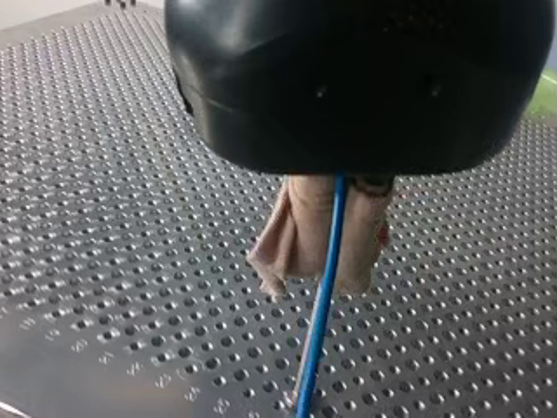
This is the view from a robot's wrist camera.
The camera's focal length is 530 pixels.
The spot at (500,319) has a depth from the camera of forty centimetres.
Comparing the spot at (510,277) and the spot at (14,128), the more distant object is the spot at (14,128).
As the crow flies, the spot at (133,274) to the spot at (500,319) is twenty-eight centimetres.
In this image, the depth of the spot at (114,387) is roughly thirty-two centimetres.
Of the pair the spot at (133,274) and the spot at (91,197), the one farther out is the spot at (91,197).
